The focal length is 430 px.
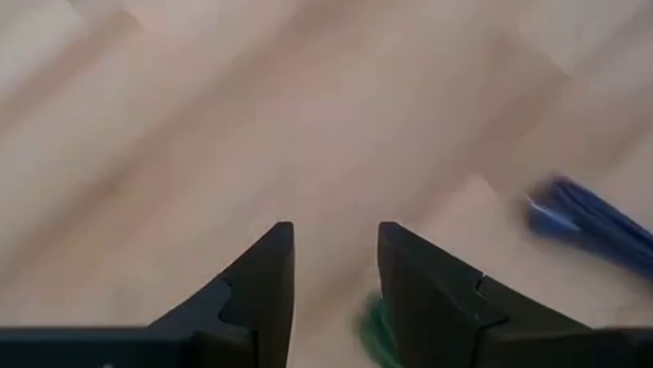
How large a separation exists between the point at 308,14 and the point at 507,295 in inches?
9.10

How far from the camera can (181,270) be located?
9.02 inches

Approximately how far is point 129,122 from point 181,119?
0.032 metres

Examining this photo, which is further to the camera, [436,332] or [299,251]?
[299,251]

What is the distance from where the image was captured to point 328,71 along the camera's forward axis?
0.831ft

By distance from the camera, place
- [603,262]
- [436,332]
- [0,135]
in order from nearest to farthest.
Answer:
[436,332], [603,262], [0,135]

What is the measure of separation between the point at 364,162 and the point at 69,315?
0.589 feet

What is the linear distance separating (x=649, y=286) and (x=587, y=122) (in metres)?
0.088

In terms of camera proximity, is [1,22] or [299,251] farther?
[1,22]

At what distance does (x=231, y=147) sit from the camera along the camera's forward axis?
0.244 m

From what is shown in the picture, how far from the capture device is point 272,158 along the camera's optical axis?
0.242 m

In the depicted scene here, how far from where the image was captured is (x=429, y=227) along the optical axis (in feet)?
0.762

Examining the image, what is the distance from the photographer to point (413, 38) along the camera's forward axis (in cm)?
25.7

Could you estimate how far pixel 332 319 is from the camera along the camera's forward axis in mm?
223

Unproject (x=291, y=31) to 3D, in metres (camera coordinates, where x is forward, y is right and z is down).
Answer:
(0.260, -0.022, -0.093)

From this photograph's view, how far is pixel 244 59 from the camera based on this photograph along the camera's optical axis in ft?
0.841

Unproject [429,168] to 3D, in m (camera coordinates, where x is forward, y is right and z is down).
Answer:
(0.239, 0.056, -0.009)

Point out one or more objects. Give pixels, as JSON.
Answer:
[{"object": "green cable", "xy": [373, 334]}, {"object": "blue cable", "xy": [616, 242]}]
